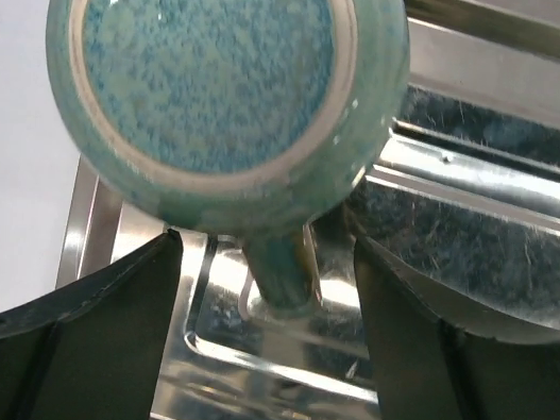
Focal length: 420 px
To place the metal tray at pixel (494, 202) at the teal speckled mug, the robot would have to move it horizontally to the left in the image.
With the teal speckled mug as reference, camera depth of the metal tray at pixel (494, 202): farther.
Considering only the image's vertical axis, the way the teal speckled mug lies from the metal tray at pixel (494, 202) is up.
